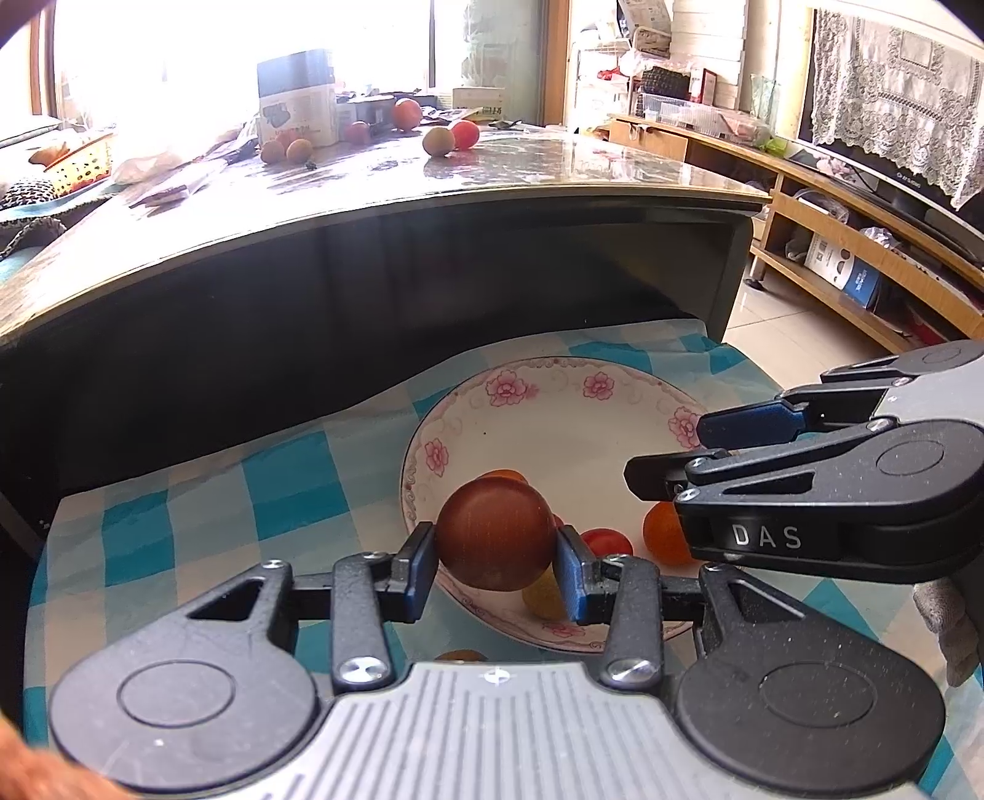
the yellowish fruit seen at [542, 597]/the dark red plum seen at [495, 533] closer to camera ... The dark red plum
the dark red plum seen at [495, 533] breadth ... 0.037 m
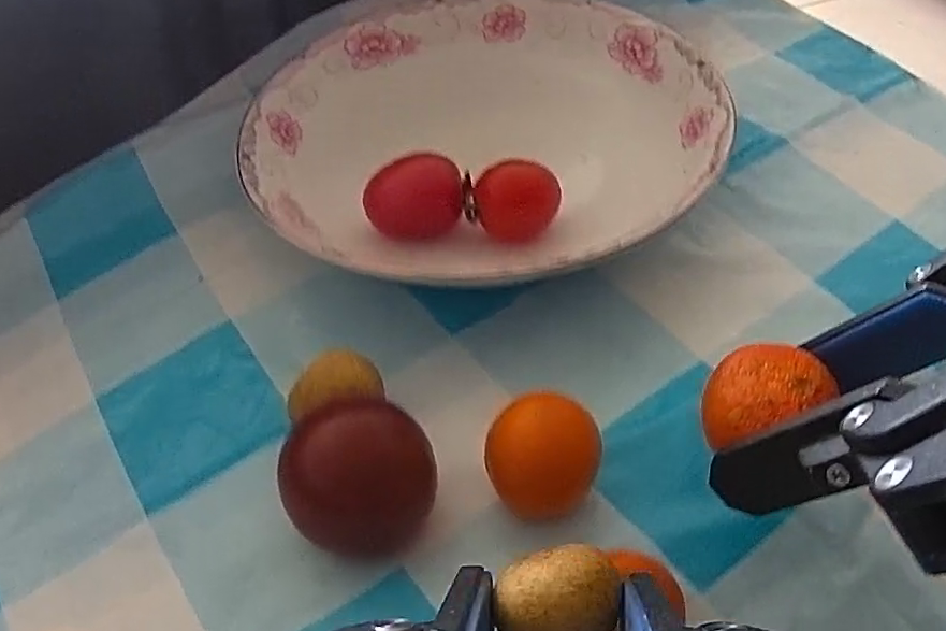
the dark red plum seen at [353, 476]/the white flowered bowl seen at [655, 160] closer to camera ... The dark red plum
